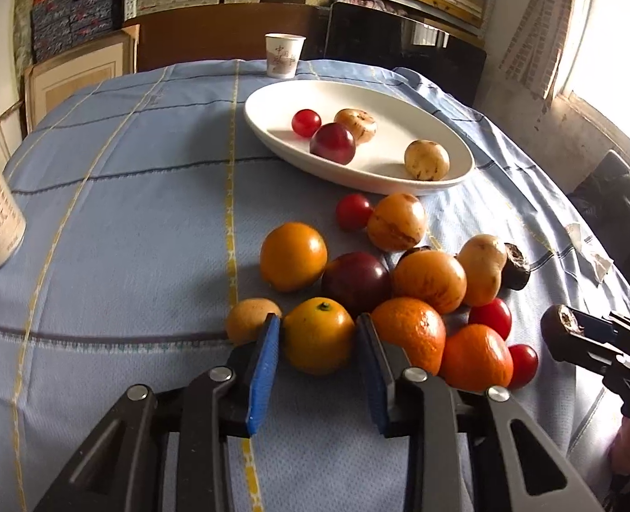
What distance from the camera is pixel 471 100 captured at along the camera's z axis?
4.221 feet

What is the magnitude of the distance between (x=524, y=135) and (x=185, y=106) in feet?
5.395

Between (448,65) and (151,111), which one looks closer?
(151,111)

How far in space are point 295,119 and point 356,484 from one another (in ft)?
0.953

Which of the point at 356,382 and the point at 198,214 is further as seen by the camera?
the point at 198,214

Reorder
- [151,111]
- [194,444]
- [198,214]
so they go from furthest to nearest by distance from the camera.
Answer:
1. [151,111]
2. [198,214]
3. [194,444]

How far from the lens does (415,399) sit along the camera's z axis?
0.237 ft

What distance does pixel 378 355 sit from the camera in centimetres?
9.1

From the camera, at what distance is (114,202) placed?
0.619 ft

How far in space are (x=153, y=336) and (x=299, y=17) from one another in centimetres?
135.1

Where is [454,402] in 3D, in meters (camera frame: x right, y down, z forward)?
(0.043, 0.046, 0.071)

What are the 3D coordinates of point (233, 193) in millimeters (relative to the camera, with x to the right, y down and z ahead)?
(-65, -50, 212)

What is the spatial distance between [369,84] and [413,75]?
0.197m

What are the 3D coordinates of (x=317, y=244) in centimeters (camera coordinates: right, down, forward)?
(0.1, -0.6, 15.1)

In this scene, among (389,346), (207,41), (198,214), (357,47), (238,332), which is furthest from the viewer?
(357,47)

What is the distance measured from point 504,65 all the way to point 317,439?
181.4cm

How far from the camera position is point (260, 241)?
0.610ft

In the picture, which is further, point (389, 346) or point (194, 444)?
point (389, 346)

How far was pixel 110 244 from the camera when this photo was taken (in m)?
0.163

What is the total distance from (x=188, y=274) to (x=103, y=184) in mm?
146

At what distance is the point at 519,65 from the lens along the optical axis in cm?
92.8

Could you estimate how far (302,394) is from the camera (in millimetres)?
126

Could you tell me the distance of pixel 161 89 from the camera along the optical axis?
36.1 centimetres
